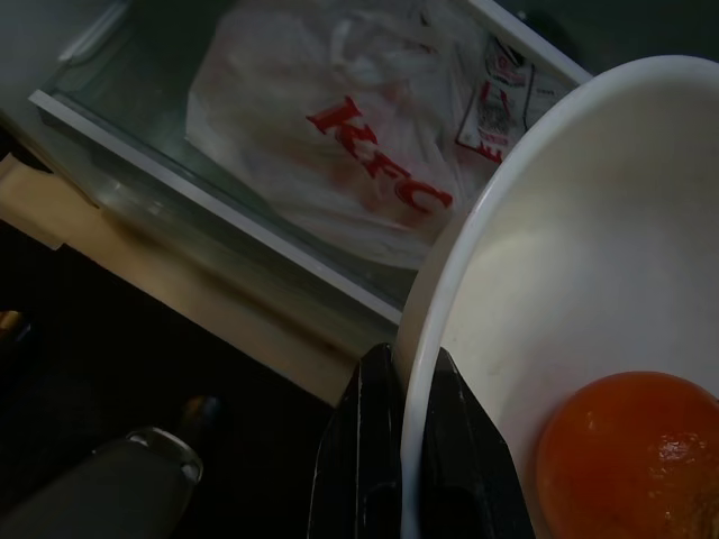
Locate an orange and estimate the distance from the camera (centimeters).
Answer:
[624, 455], 10.1 centimeters

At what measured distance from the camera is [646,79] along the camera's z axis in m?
0.083

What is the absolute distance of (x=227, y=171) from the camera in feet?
1.116

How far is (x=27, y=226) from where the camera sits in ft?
1.942

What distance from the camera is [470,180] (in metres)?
0.293

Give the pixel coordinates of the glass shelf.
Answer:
[170, 185]

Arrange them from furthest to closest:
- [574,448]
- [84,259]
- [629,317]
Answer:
[84,259]
[629,317]
[574,448]

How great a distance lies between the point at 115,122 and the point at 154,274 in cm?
31.3

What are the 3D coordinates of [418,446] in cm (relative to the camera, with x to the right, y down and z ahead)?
(0.9, 2.8, 7.2)

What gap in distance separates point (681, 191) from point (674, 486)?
0.265ft

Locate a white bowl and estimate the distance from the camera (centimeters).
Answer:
(584, 236), 13.2 centimeters

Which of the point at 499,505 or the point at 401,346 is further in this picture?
the point at 401,346

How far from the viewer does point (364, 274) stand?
367mm

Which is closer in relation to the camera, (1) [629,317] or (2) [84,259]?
(1) [629,317]

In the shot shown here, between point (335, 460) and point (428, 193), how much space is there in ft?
0.778

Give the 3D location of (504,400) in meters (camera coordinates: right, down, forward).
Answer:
(0.040, 0.037, 0.127)

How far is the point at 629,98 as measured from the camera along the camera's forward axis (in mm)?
87

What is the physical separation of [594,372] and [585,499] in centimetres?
4.6

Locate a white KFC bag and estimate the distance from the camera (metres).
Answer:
(327,135), 0.283 metres

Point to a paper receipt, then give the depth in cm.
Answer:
[494, 107], 29.8 cm

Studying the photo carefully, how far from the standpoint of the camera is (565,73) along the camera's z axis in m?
0.179

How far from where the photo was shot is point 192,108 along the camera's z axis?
0.321 meters
